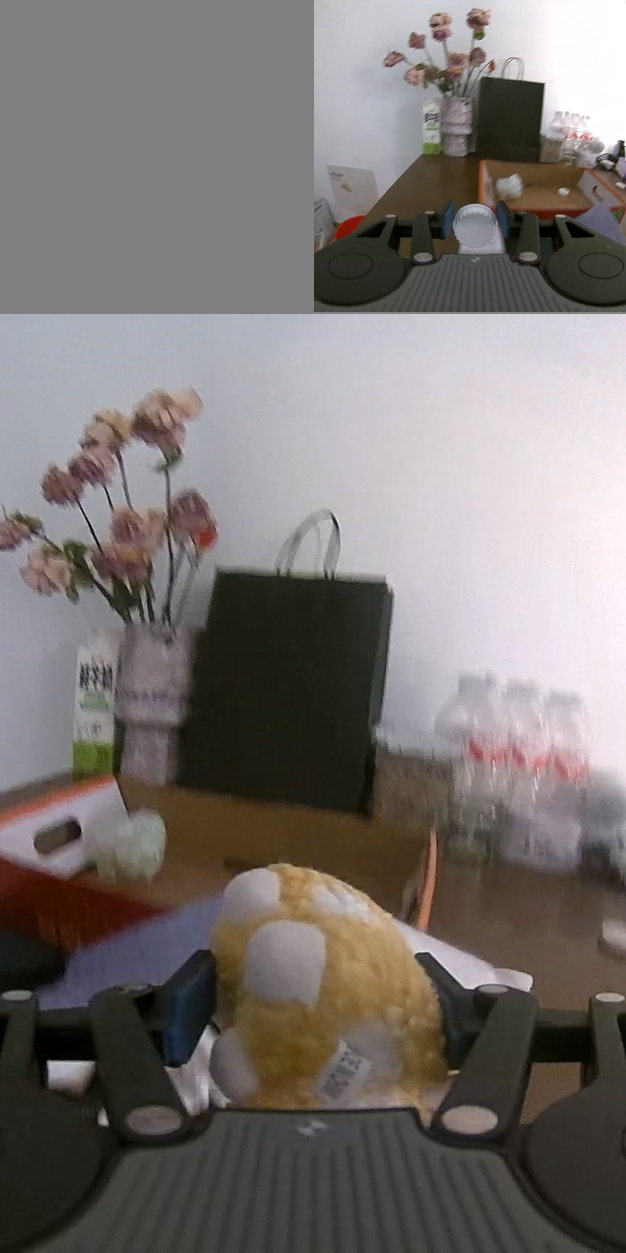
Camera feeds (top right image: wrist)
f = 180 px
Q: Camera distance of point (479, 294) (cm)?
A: About 4.0 cm.
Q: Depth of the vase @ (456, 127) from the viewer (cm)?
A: About 69.6 cm.
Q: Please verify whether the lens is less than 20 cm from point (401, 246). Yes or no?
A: No.
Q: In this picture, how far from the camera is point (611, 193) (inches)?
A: About 13.0 in.
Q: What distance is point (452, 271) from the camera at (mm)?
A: About 51 mm.
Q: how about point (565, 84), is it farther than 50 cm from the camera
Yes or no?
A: Yes.
